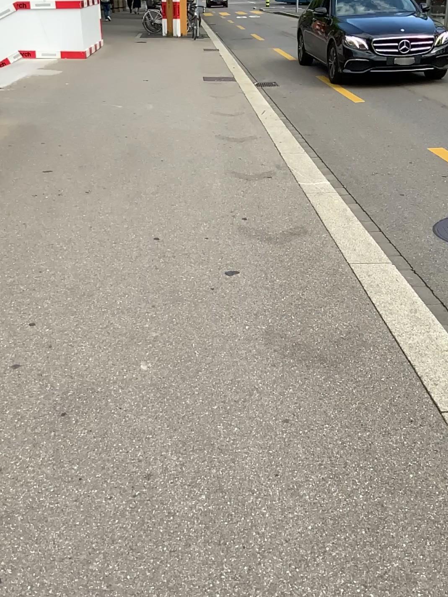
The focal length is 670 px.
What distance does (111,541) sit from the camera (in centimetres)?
181

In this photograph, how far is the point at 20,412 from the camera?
2328 mm

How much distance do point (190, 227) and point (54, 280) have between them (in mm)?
1061

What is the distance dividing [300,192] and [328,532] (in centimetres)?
329

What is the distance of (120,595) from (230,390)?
0.96 meters

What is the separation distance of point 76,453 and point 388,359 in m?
1.30

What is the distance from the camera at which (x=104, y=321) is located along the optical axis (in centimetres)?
296

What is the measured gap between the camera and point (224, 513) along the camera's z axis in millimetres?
1918

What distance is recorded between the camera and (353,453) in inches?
85.9

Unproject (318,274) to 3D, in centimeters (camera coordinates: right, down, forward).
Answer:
(50, -13, 350)

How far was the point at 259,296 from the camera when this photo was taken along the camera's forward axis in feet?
10.6

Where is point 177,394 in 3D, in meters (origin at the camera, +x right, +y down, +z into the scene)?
(-0.17, 0.35, 2.47)

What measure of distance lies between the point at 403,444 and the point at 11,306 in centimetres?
184

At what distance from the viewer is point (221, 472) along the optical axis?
208 centimetres

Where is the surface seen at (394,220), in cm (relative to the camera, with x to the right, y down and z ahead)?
(114, -52, 448)

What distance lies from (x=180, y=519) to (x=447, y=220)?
3.29 meters

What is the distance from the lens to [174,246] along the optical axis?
382 cm

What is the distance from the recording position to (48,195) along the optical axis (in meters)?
4.60
